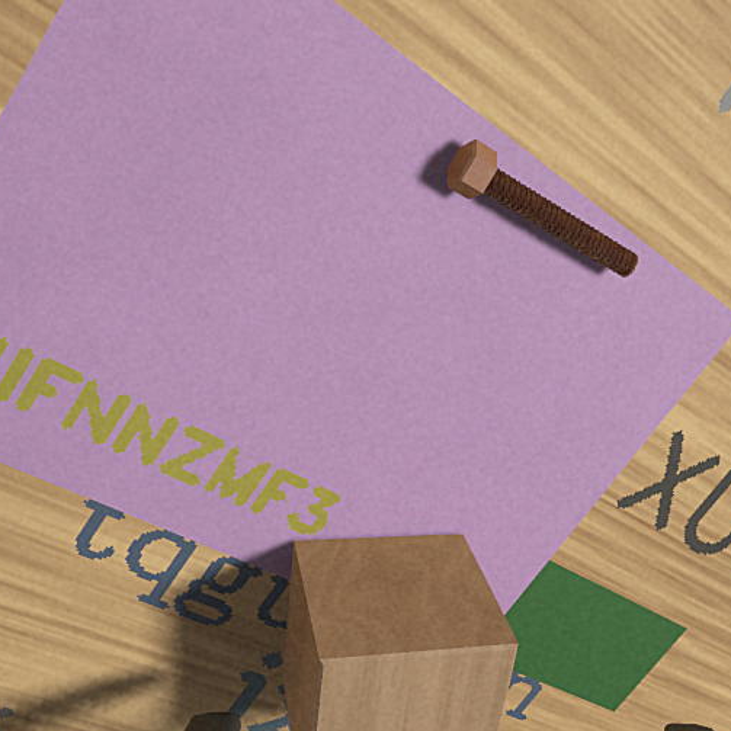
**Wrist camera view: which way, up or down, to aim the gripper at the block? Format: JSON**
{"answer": "up"}

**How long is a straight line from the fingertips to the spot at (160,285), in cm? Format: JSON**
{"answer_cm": 7.5}

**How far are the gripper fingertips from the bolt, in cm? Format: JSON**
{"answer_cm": 7.6}

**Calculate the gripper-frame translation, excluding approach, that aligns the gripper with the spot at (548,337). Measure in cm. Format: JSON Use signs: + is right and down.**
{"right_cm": 1.4, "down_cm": -5.1}

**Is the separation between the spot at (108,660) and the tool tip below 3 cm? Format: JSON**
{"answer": false}

